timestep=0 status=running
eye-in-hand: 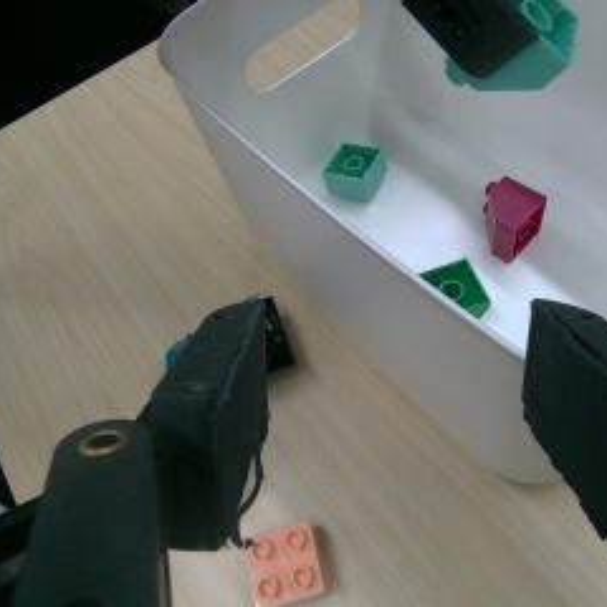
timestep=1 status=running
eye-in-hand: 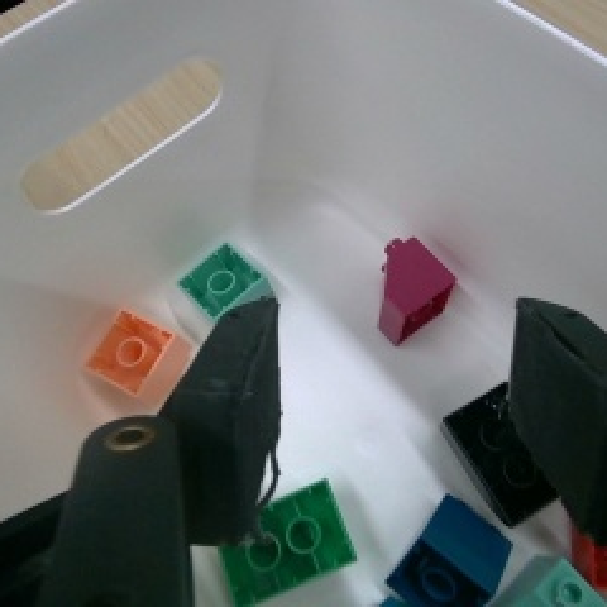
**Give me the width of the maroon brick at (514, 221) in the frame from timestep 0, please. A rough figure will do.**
Maybe 33 mm.

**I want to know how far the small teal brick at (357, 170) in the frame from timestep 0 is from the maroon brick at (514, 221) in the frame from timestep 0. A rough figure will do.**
About 111 mm apart.

